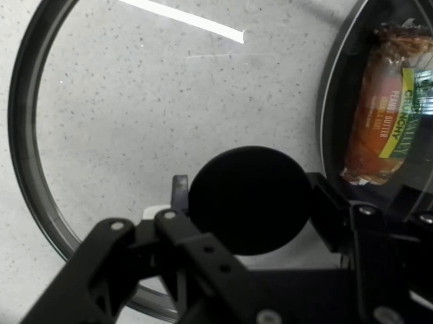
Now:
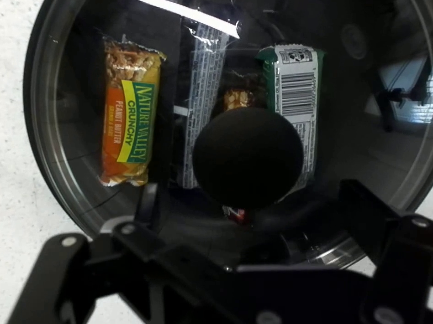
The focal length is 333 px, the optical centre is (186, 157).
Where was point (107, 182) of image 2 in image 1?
[356, 181]
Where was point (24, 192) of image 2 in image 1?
hidden
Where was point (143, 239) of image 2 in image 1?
on the gripper
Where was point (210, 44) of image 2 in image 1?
out of view
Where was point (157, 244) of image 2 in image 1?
on the gripper
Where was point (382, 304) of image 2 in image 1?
on the gripper
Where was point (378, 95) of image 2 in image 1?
out of view
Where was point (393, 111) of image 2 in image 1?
out of view
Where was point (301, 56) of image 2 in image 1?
out of view
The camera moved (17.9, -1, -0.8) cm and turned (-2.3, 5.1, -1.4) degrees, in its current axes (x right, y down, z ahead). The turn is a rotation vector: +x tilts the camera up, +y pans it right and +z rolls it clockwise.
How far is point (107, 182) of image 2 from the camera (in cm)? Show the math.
In image 1: (356, 181)
Lens distortion: small
Corrected for the turn = (356, 181) rotated by (2.3, -5.1, 1.4) degrees = (319, 171)
Shift in x = 319 - 107 = 212 px
Pixels from centre = 319 - 186 = 133 px
Depth = (focal length · move right - pixels from centre · move ahead) / shift = (333 · 17.9 - 133 · (-0.8)) / 212 = (5960.7 - (-106.4)) / 212 = 6067.1 / 212 = 28.6 cm
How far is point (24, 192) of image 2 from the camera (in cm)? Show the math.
In image 1: hidden, so can't triangulate
Estimated depth ≈ 31.7 cm
